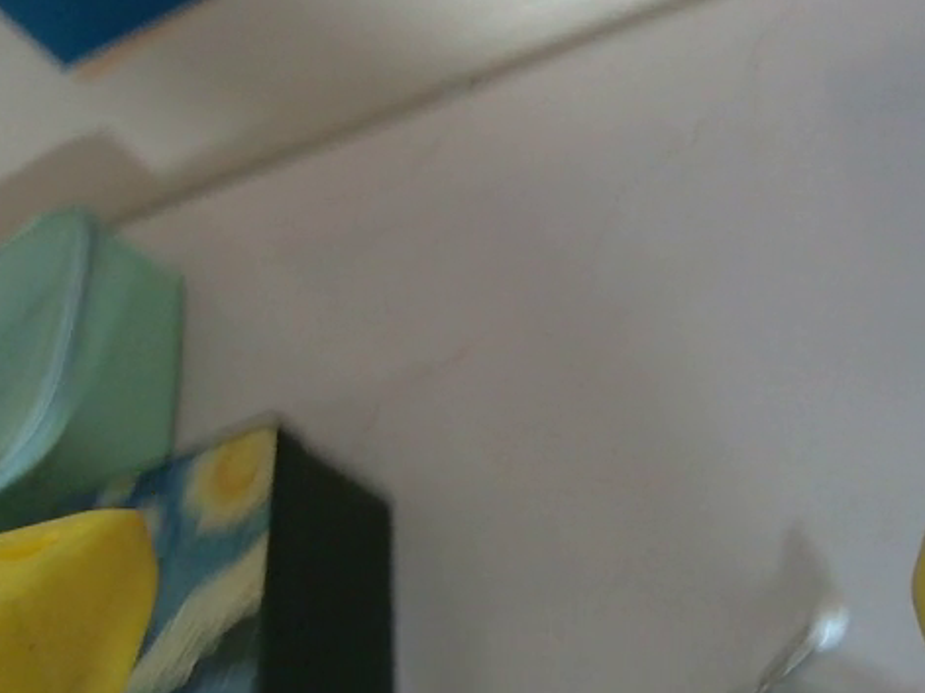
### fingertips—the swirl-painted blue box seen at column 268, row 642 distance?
0.218 m

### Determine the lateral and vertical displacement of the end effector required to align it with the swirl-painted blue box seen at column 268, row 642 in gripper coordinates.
left by 0.092 m; down by 0.163 m

